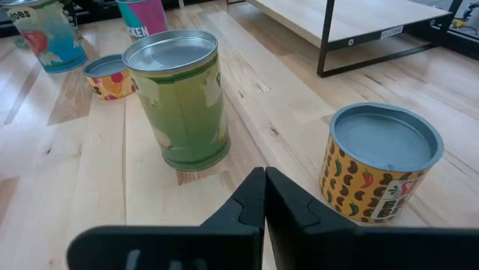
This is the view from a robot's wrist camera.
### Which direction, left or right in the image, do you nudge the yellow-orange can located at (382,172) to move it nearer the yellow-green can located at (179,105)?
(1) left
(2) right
1

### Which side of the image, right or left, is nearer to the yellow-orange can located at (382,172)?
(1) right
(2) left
1

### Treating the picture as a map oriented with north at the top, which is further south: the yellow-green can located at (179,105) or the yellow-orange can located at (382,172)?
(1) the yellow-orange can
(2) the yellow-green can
1

